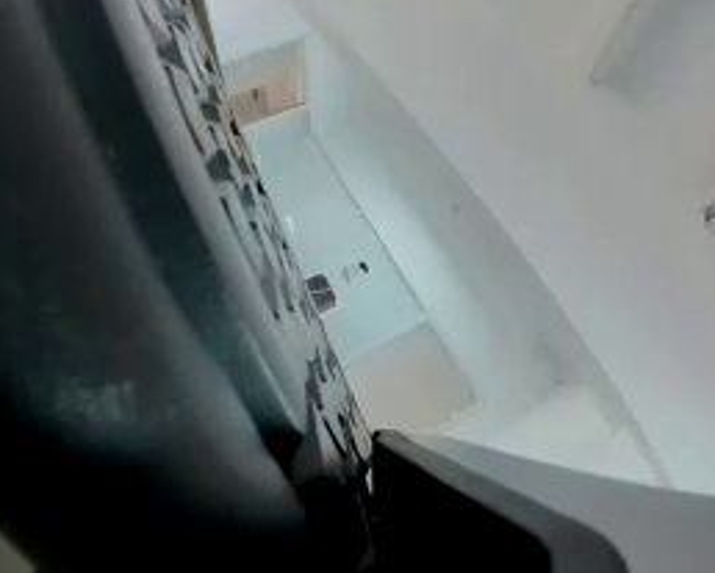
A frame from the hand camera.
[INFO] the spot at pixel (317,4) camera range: 110.9 in
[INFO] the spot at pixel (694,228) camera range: 85.5 in
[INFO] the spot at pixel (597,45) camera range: 90.7 in
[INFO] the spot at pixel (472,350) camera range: 148.5 in
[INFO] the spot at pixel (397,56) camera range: 103.9 in
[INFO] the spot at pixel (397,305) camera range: 155.7 in
